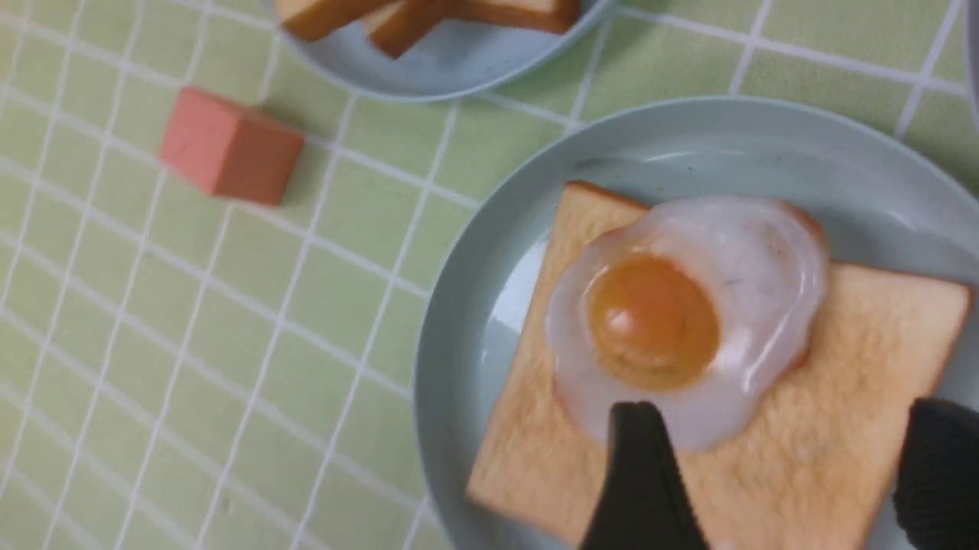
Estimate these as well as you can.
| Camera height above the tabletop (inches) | 9 |
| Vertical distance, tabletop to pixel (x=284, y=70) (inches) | 0 |
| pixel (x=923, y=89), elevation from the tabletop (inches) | 0 |
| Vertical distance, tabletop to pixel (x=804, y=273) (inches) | 1 |
